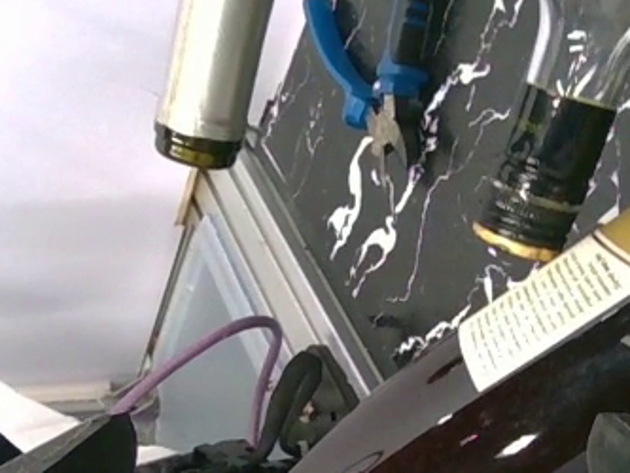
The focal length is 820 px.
how far away is the bottle at pixel [627, 350] from the camera in this shot
19.1 centimetres
Distance of the point at [93, 456] from the lens?
12.8 centimetres
Find the depth of the point at [426, 8].
41.3 centimetres
